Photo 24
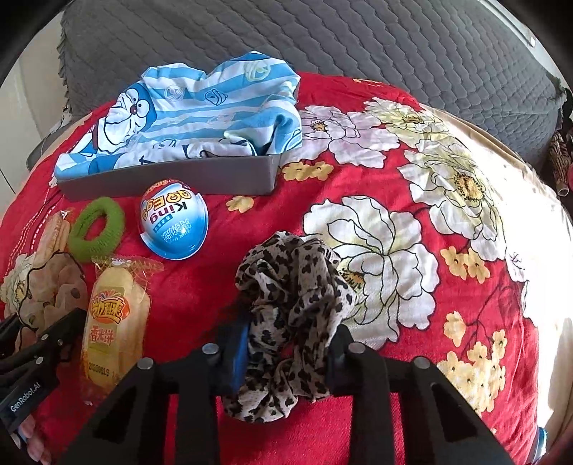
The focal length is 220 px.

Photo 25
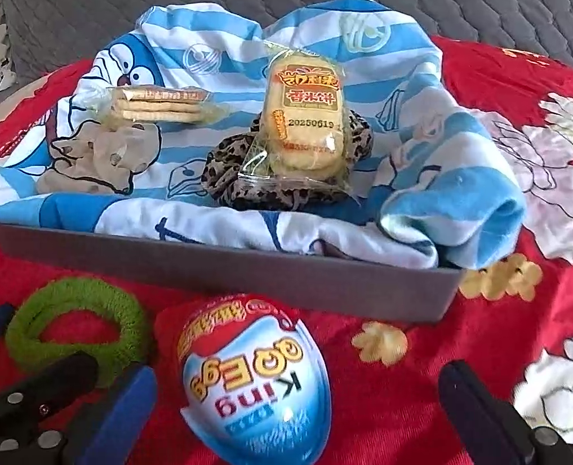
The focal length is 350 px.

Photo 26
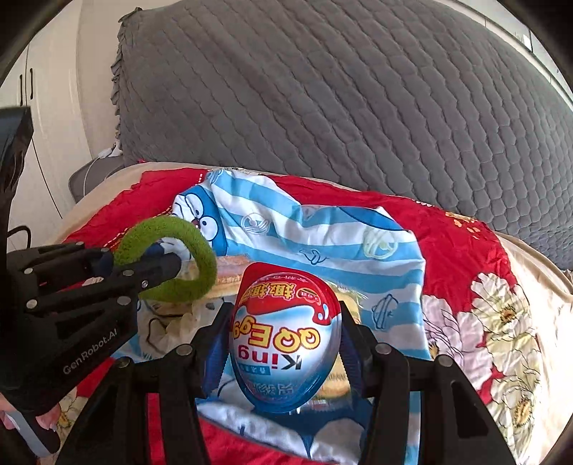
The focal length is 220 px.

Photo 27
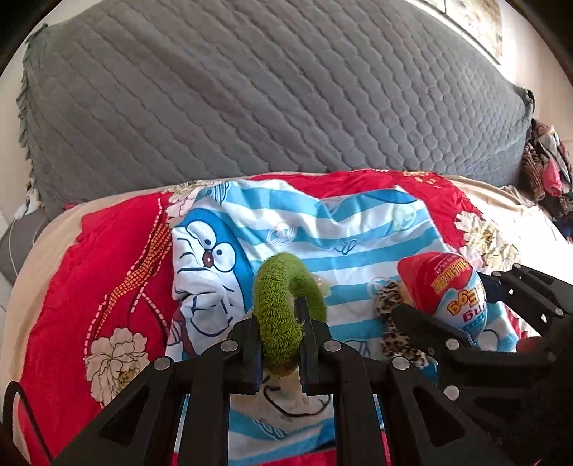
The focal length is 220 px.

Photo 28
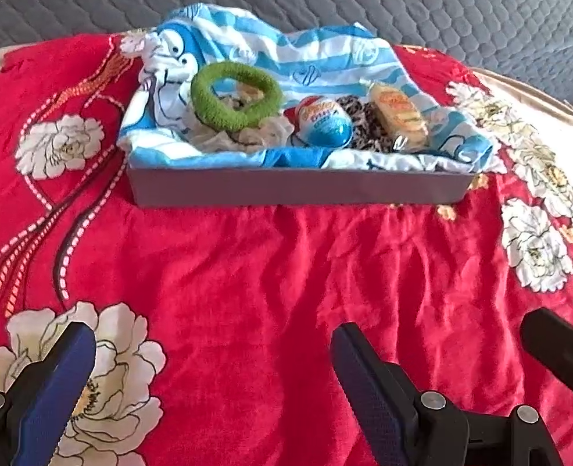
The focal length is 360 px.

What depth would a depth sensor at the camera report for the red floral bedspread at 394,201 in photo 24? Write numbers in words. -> sixteen centimetres
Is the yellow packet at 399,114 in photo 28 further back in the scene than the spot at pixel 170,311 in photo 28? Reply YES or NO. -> YES
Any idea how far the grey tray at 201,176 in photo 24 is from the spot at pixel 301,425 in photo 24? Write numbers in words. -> eighteen centimetres
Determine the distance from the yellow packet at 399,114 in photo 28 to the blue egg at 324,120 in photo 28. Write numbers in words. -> eight centimetres
